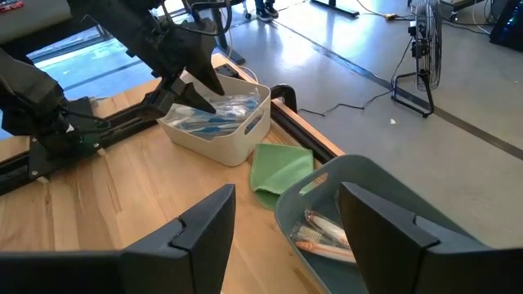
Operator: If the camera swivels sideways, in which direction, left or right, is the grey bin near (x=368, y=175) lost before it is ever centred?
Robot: left
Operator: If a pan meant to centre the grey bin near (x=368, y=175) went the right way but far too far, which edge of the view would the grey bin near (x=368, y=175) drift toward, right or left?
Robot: left
